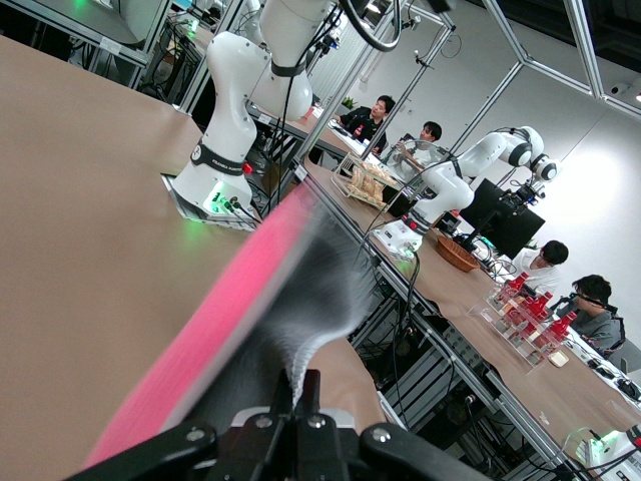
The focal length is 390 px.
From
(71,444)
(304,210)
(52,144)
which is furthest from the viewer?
(52,144)

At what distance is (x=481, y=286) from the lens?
211.6 cm

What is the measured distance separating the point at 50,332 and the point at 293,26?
67.5cm

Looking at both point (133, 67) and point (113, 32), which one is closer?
point (113, 32)

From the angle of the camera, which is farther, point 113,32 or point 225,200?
point 113,32

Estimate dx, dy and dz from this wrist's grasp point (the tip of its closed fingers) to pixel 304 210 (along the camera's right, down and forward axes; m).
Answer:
(0.002, -0.078, 0.012)

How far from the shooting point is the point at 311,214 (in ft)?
0.57

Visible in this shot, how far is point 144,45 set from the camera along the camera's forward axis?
1.88 metres

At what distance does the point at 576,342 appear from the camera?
2.33 m

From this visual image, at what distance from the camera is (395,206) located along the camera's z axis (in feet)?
6.89

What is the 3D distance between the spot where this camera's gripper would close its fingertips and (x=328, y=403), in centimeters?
56.5

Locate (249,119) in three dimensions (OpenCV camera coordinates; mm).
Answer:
(-178, -301, 933)

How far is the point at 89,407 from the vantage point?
457mm

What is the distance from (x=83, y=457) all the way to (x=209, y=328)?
0.38 meters

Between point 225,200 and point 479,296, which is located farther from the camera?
point 479,296

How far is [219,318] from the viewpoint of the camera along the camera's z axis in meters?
0.16

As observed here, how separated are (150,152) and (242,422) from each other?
3.675 ft

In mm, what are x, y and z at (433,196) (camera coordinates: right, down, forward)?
(474, -208, 1678)

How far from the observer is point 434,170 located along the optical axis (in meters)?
1.66

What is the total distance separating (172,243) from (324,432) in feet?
2.53

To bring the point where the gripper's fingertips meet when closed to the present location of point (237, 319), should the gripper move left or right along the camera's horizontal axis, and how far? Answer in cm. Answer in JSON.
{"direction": "left", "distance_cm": 2.4}

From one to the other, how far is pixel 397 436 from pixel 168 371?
0.319 feet

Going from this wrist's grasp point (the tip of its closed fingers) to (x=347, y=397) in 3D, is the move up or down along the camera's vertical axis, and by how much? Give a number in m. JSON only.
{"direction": "down", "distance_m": 0.224}

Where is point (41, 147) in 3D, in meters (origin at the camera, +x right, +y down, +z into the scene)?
(-0.600, -0.206, 0.817)

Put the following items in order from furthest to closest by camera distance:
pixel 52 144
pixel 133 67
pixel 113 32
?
pixel 133 67
pixel 113 32
pixel 52 144

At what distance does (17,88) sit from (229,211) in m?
0.60

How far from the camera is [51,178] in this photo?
75.4 cm
